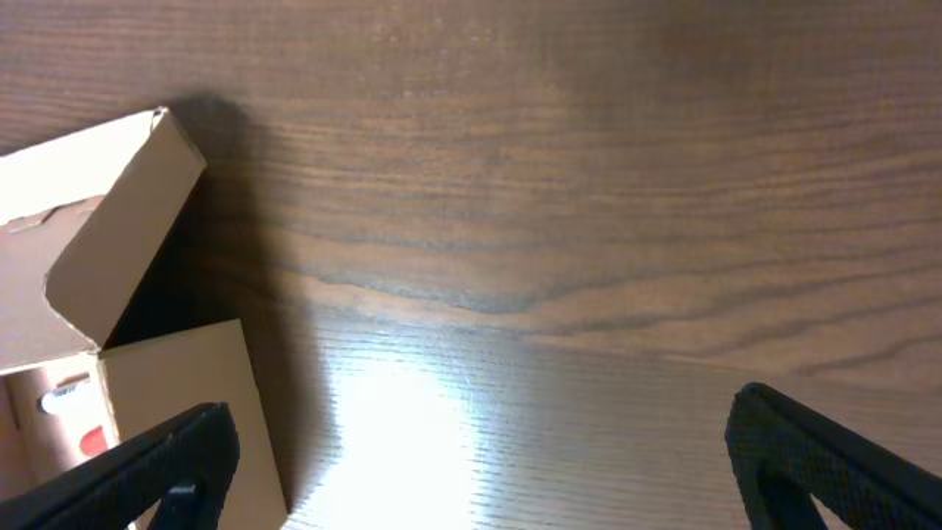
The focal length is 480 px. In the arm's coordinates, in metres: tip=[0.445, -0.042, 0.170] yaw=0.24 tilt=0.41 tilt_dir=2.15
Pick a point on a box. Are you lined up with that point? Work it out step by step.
Box: at (74, 410)
Spot straight below the gripper: (512, 311)
Offset right in the picture ≈ -0.292 m
Offset up in the picture ≈ -0.076 m
Picture right, in the arm's axes = (cos(yaw), sin(yaw)) = (cos(0.24), sin(0.24)) = (0.971, 0.238)
Picture up, in the arm's axes = (-sin(yaw), cos(yaw)) = (-0.238, 0.971)
Move = offset right * picture right + offset up * picture up = -0.292 * (0.971, 0.238) + (-0.076) * (-0.238, 0.971) = (-0.265, -0.143) m
Target = tip + move = (0.445, -0.042) + (-0.265, -0.143) = (0.180, -0.185) m
Length of the move = sqrt((-0.265)^2 + (-0.143)^2) = 0.301 m
Lined up (within 0.02 m)? 0.301 >= 0.02, so no
